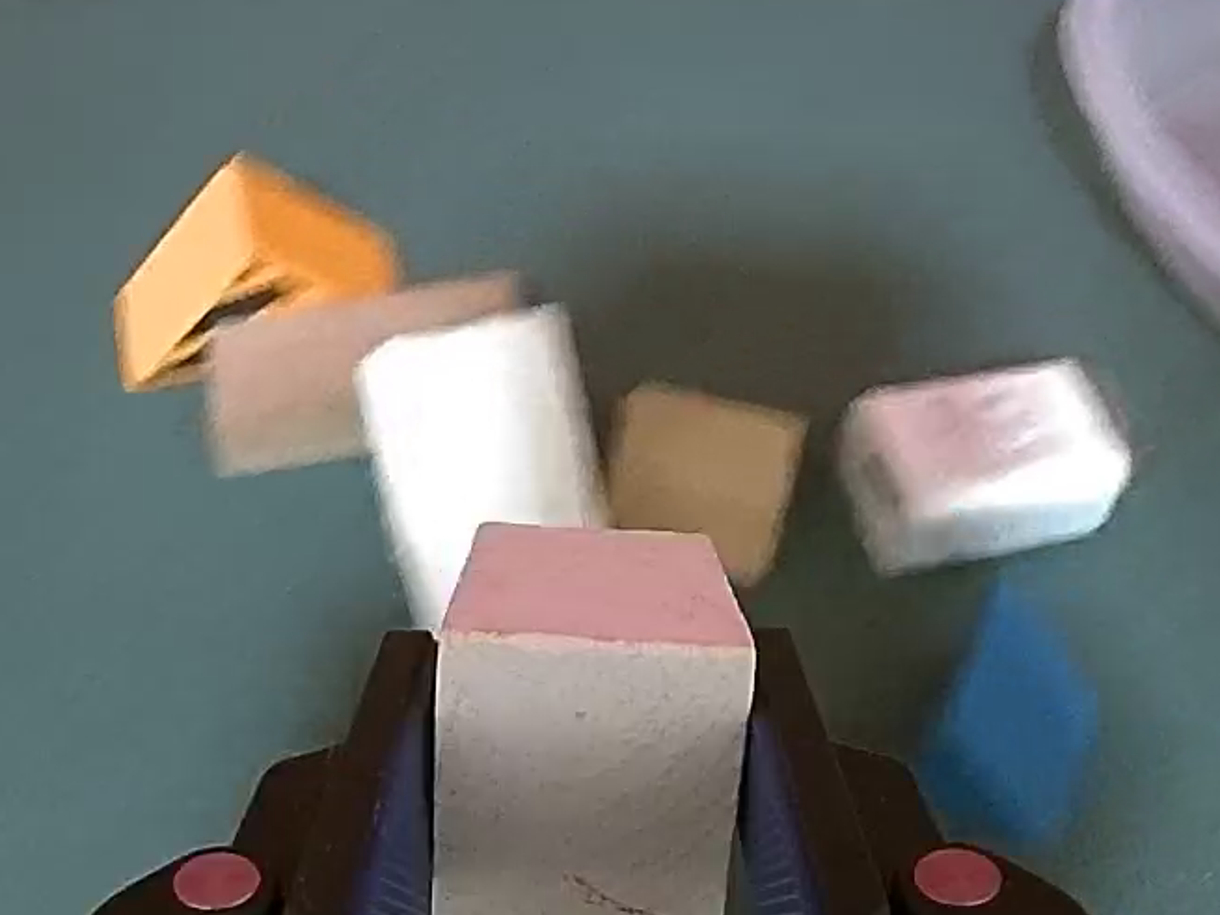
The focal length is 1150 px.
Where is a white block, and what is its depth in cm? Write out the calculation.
Position in the image: (488, 457)
Edge pixels: (377, 491), (595, 441)
Size in pixels = sqrt((595 - 377)^2 + (491 - 441)^2) = 224 px
True size ≈ 3.4 cm
Distance from the camera = focal length * true size / size in pixels = 1150 * 3.4 / 224 = 17.5 cm
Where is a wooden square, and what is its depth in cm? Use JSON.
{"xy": [701, 477], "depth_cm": 18.9}
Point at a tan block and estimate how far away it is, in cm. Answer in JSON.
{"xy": [293, 386], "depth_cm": 19.8}
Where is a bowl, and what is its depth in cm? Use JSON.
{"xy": [1150, 23], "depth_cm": 29.8}
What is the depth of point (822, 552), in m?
0.20
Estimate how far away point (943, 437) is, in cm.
18.7
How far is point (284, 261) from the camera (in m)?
0.21
